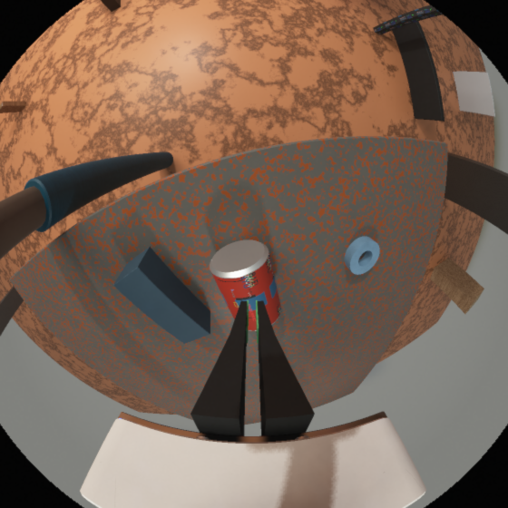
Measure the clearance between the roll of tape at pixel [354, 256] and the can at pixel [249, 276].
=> 13.3 centimetres.
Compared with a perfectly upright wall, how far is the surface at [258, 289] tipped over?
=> 71 degrees.
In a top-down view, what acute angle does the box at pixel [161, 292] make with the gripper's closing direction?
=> 62 degrees.
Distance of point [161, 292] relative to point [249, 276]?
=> 11.7 centimetres.
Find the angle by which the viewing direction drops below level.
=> 58 degrees.
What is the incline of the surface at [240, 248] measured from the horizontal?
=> 90 degrees.
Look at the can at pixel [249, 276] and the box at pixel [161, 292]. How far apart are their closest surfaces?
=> 4.5 centimetres.
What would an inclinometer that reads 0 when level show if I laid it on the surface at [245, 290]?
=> 3 degrees.
